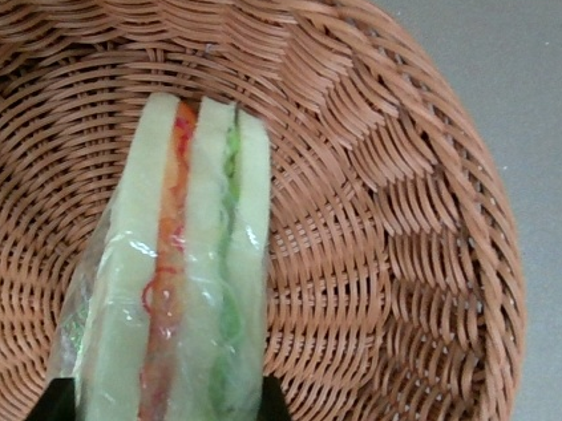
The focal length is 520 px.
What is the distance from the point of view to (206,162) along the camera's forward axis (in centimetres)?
16.3

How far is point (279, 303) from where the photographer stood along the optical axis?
0.735ft

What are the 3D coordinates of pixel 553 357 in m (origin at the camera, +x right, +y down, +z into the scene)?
(0.123, 0.067, 0.247)

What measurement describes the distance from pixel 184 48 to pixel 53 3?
4.9 cm

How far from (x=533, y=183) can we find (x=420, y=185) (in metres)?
0.072

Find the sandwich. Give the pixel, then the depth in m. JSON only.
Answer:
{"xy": [177, 307], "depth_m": 0.140}

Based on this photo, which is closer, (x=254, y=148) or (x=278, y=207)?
(x=254, y=148)

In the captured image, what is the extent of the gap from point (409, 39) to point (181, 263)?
97 mm

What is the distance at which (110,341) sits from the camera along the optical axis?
13.4 centimetres

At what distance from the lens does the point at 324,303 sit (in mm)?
224

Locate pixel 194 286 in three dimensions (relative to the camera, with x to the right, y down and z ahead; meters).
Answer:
(-0.024, 0.021, 0.143)

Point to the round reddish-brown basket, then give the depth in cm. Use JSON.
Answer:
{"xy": [391, 201], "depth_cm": 20.3}

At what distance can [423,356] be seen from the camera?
0.688 ft

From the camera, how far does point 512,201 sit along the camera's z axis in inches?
9.03

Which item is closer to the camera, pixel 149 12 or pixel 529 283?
pixel 149 12

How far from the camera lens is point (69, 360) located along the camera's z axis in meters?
0.173

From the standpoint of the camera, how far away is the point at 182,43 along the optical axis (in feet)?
0.623

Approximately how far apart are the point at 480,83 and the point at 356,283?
0.097 m

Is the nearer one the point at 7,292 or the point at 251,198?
the point at 251,198
